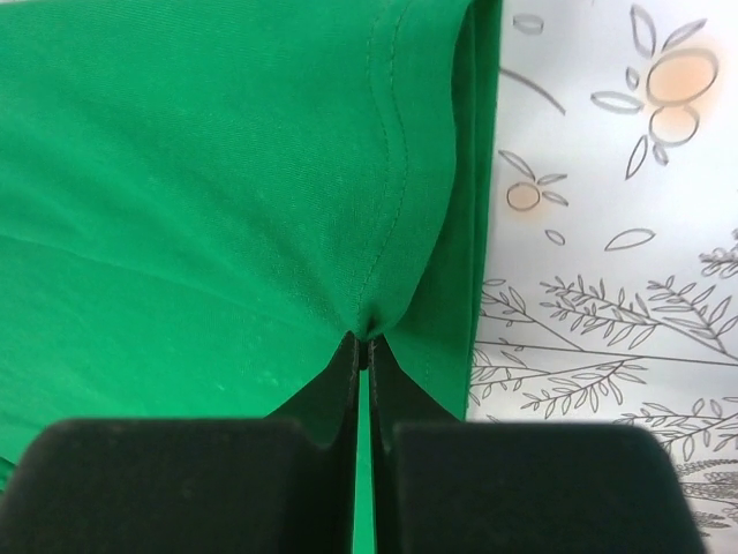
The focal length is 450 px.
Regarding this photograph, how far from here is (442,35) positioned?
112 millimetres

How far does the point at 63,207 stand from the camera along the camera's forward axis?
0.195 metres

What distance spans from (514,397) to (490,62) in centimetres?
10.6

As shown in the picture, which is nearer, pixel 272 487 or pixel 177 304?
pixel 272 487

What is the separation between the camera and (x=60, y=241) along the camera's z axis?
21.3 cm

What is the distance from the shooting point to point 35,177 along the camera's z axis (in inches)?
7.59

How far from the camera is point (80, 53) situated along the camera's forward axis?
0.516 feet

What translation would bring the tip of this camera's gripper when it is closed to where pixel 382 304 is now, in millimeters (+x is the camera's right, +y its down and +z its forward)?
(6, -12, 6)

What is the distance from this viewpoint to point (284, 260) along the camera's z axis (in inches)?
6.58

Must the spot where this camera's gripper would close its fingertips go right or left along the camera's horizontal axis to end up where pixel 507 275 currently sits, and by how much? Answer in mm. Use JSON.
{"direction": "right", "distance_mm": 43}

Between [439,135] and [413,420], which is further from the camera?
[439,135]

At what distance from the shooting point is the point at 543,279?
0.132 meters

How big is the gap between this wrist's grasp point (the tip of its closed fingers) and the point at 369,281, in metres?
0.020

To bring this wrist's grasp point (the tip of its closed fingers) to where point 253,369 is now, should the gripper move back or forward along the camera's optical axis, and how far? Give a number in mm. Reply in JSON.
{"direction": "forward", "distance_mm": 54}

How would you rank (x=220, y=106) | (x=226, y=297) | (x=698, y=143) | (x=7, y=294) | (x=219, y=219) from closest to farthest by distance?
(x=698, y=143)
(x=220, y=106)
(x=219, y=219)
(x=226, y=297)
(x=7, y=294)

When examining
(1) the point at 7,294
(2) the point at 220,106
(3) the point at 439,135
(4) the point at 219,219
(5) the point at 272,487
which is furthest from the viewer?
(1) the point at 7,294

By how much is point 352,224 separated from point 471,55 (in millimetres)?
62

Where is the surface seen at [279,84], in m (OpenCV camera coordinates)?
(-0.027, -0.059, 0.136)

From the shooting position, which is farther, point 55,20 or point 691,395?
point 55,20

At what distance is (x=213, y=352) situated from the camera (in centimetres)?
20.9

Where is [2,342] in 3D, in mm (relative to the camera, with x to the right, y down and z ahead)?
(-233, 38, 285)

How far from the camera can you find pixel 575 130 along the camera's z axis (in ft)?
0.366

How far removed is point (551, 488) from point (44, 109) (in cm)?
21.7

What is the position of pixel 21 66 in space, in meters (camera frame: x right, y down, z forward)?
(-0.131, -0.081, 0.169)

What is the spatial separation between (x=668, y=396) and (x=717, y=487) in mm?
37

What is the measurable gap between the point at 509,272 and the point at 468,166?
0.034 metres

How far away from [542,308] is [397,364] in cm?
5.3
